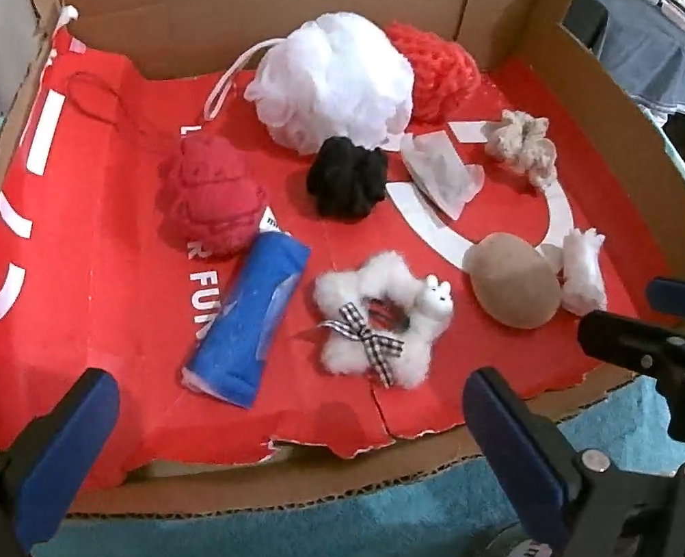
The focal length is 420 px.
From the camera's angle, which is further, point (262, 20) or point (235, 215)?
point (262, 20)

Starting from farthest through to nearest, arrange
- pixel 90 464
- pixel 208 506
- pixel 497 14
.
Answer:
pixel 497 14
pixel 208 506
pixel 90 464

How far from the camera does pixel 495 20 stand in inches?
10.74

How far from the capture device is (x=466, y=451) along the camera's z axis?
0.135 metres

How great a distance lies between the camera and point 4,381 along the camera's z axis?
0.109m

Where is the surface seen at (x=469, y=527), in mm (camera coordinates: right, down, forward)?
(59, 110, 157)

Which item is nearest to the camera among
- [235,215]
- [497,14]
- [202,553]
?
[202,553]

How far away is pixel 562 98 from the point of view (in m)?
0.274

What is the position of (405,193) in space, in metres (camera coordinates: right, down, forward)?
(0.036, -0.047, 0.230)

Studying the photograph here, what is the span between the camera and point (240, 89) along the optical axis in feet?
0.831

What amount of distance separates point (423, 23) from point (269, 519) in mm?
322

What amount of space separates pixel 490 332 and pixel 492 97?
0.208m

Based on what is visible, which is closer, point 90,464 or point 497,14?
point 90,464

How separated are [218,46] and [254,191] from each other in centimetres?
13.9

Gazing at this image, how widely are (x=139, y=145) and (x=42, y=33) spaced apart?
9.4cm

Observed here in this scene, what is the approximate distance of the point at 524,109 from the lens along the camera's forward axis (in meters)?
0.300

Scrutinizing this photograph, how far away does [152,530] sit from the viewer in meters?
0.134

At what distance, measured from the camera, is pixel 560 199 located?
26.0 cm

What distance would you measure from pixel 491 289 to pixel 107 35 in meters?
0.276

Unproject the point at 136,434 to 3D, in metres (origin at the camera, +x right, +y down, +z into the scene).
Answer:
(-0.079, 0.063, 0.143)

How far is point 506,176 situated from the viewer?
26.0 cm

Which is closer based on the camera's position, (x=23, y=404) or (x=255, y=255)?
(x=23, y=404)

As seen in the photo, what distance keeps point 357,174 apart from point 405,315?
70 mm
